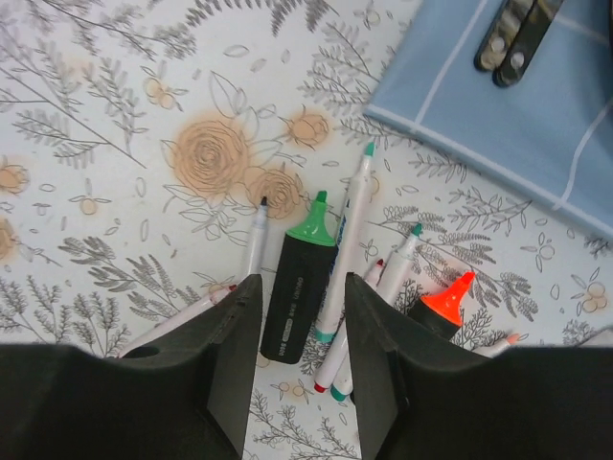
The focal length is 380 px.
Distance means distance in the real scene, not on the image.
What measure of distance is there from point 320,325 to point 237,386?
11.8 centimetres

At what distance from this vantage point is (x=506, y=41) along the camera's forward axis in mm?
181

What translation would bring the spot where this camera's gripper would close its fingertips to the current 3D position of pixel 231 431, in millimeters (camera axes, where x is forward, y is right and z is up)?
(-59, -17, -29)

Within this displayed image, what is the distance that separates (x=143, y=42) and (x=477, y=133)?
18.0 centimetres

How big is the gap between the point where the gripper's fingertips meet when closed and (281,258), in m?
0.06

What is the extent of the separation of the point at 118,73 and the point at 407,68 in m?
0.15

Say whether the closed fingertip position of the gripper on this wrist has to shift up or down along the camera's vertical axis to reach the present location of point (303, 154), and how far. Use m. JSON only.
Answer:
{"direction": "up", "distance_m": 0.062}

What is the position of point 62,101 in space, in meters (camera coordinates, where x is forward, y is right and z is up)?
(0.205, -0.134, 0.073)

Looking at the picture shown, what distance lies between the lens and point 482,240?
208 mm

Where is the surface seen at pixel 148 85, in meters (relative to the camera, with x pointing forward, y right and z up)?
(0.201, -0.085, 0.080)

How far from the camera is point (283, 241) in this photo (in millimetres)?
204

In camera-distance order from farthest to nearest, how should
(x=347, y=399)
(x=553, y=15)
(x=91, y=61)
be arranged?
(x=347, y=399)
(x=91, y=61)
(x=553, y=15)

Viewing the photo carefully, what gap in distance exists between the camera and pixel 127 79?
7.92 inches

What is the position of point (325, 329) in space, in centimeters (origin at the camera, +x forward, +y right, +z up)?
(21.0, 1.0, -5.3)

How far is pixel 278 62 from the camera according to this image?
197 mm

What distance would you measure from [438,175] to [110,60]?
187 mm

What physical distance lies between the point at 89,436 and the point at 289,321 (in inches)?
6.72

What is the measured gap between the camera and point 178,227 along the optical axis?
0.702ft

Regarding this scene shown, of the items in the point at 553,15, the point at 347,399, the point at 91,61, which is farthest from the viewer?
the point at 347,399

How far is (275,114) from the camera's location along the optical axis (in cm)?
20.1

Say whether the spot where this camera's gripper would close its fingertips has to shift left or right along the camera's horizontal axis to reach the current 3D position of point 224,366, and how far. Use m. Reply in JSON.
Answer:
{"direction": "left", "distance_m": 0.017}

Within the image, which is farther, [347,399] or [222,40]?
[347,399]

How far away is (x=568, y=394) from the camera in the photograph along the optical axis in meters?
0.03

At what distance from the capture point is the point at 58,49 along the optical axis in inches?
7.88

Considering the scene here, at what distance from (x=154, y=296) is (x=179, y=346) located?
0.517 ft

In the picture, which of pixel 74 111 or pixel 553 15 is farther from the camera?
pixel 74 111
